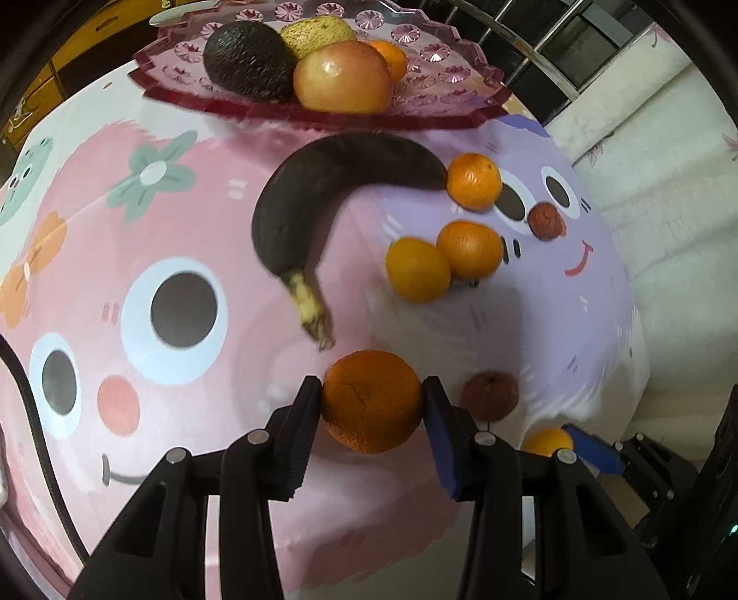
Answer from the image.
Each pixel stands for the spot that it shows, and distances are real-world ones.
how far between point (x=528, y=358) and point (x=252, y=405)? The estimated distance from point (x=252, y=405) to point (x=528, y=358) is 0.178 meters.
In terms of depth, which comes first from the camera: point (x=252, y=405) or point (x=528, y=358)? From the camera's viewpoint, the closer of point (x=252, y=405) and point (x=528, y=358) is point (x=252, y=405).
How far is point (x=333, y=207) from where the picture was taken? Point (x=333, y=207) lies at roughly 0.159 meters from the camera.
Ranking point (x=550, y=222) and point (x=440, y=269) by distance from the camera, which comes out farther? Seen from the camera, of point (x=550, y=222) and point (x=440, y=269) the further one is point (x=550, y=222).
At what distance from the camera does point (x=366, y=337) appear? The camera is separated from point (x=366, y=337) by 0.148 meters.
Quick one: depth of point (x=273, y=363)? The distance from the camera to point (x=273, y=363) comes out to 0.134 meters.
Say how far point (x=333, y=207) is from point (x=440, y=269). The distance from point (x=333, y=207) to point (x=440, y=269) is 0.073 meters.
